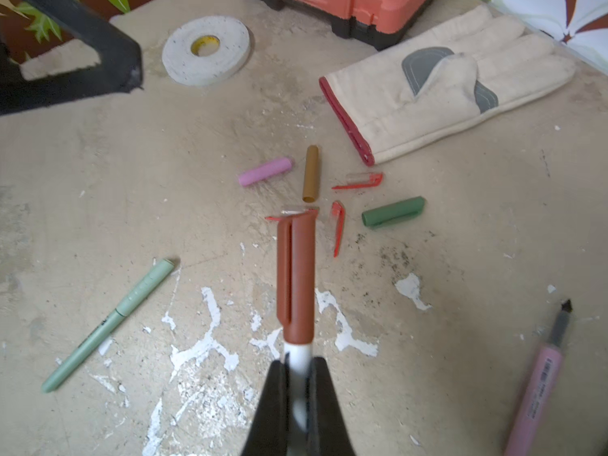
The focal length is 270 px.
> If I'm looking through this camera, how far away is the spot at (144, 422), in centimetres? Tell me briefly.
The z-distance from the camera to the spot at (144, 422) is 21 centimeters.
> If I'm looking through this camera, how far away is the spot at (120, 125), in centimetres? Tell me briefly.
The z-distance from the camera to the spot at (120, 125) is 33 centimeters.
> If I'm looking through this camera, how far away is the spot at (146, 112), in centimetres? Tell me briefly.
The z-distance from the camera to the spot at (146, 112) is 34 centimeters.
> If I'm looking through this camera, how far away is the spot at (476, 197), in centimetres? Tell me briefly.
The z-distance from the camera to the spot at (476, 197) is 27 centimeters.
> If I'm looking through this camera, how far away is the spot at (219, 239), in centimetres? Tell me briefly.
The z-distance from the camera to the spot at (219, 239) is 27 centimeters.
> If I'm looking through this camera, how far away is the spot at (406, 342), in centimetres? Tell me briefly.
The z-distance from the camera to the spot at (406, 342) is 23 centimeters.
